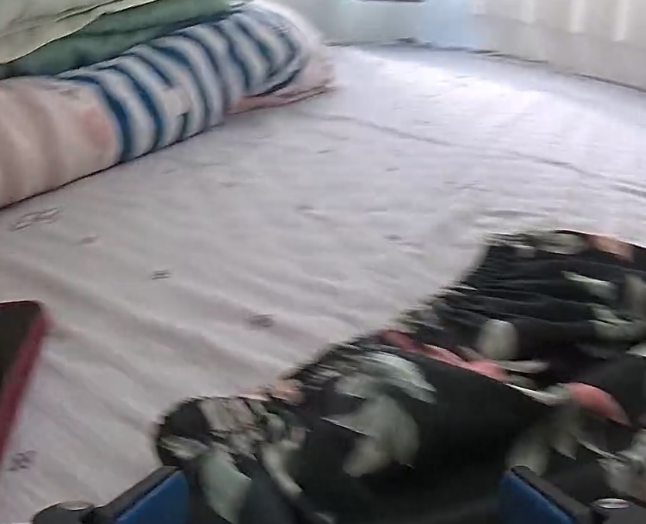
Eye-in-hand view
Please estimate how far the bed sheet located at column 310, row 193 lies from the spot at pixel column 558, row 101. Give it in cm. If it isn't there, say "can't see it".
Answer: about 81.7 centimetres
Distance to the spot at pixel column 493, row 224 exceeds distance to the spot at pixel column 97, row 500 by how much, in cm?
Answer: about 26.7 centimetres
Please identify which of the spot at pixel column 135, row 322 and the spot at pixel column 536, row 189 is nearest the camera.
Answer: the spot at pixel column 135, row 322
